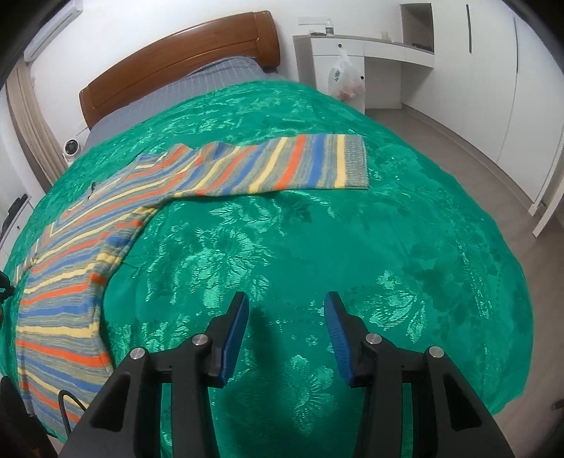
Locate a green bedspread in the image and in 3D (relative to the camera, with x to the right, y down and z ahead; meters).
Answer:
[317,247], at (0.024, 0.004, 0.161)

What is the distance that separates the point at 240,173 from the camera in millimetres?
253

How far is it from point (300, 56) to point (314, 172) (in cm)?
182.6

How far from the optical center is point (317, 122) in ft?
1.029

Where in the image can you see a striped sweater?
(70,282)

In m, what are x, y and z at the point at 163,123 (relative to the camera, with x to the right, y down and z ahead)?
(-0.424, -0.411, 0.592)

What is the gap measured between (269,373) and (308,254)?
0.087m

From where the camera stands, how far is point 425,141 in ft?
4.639

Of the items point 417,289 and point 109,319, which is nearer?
point 417,289

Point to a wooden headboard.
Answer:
[176, 67]

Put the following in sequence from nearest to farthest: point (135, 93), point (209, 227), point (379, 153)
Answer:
point (209, 227) < point (379, 153) < point (135, 93)

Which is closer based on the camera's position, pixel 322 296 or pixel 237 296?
pixel 237 296

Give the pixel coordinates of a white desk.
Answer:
(387, 51)

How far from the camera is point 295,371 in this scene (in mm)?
108

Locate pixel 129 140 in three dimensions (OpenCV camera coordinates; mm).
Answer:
(-562, -365, 577)

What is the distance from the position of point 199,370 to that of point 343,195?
178mm

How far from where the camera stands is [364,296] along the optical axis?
0.125m

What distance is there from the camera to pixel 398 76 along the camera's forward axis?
1.632 m

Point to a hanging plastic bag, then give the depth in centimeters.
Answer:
(345, 81), 121.5 centimeters

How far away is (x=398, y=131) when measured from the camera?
154.6 cm

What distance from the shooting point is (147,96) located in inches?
44.18

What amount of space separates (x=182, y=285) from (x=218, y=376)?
0.117 metres
